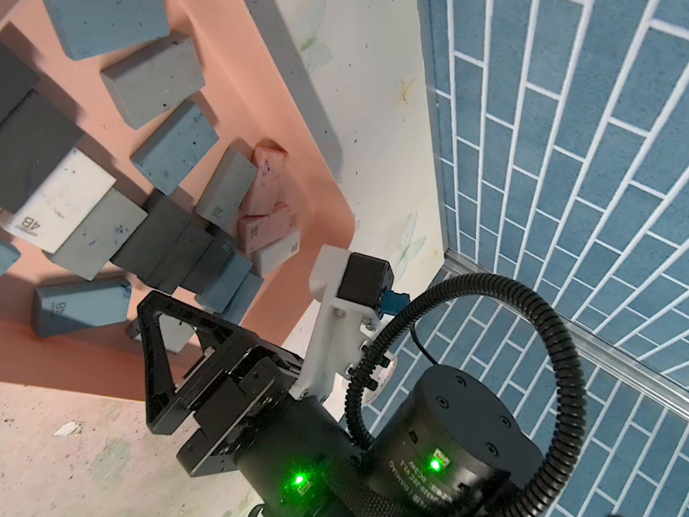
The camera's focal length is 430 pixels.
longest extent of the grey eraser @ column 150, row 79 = 0.045 meters
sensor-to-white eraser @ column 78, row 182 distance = 0.198 meters
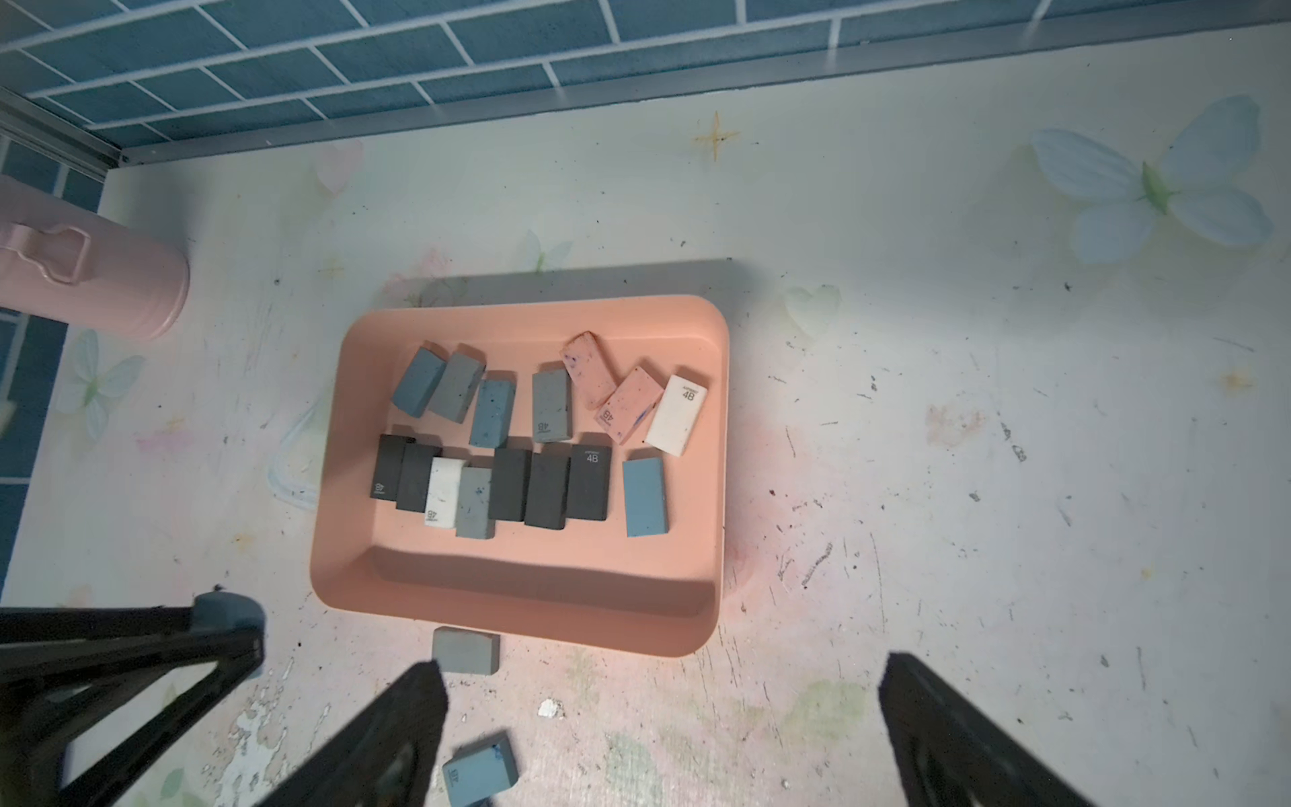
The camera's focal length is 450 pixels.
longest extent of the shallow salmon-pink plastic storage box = 0.275 meters
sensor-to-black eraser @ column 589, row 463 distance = 0.295 meters
